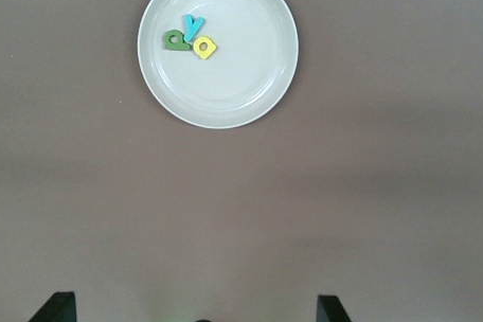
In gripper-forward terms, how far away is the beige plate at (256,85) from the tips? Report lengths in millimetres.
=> Approx. 391 mm
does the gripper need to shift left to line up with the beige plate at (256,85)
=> No
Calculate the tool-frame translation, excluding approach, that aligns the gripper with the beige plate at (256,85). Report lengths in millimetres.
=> 54 mm to the right, then 107 mm up
